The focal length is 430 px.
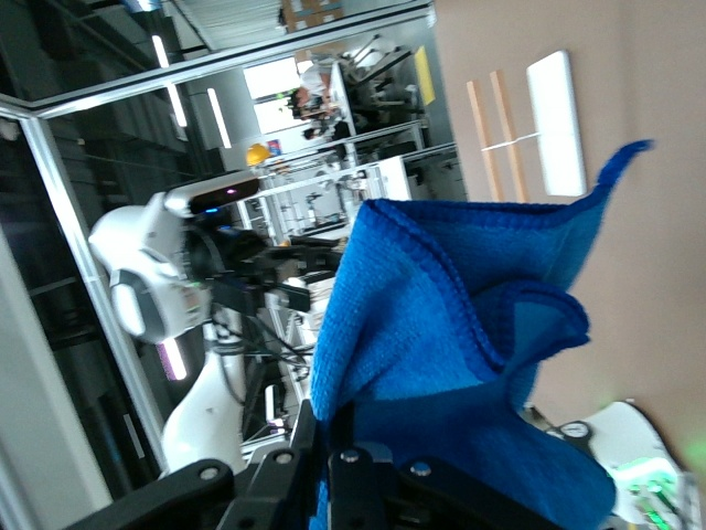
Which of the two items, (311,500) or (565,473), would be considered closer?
(311,500)

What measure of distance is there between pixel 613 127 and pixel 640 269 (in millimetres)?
219

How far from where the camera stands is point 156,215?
0.393 m

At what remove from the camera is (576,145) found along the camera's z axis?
694mm

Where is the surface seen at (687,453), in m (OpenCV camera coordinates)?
(0.518, 0.291, 0.660)

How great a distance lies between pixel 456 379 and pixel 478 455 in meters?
0.035

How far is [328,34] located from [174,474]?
1.151m

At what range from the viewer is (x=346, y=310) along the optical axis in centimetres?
13.8

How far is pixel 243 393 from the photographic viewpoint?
1.851ft

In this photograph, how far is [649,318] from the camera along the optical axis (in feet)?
2.168

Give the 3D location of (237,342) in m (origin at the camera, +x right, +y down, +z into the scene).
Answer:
(-0.132, 0.085, 0.479)

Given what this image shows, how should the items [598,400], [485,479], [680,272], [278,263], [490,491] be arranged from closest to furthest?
1. [490,491]
2. [485,479]
3. [278,263]
4. [680,272]
5. [598,400]

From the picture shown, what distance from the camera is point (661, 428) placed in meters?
0.707

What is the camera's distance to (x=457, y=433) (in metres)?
0.158

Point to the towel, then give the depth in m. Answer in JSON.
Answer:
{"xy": [463, 364], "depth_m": 0.142}

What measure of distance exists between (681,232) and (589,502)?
21.65 inches

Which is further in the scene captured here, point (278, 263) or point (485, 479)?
point (278, 263)

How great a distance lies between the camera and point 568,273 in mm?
149
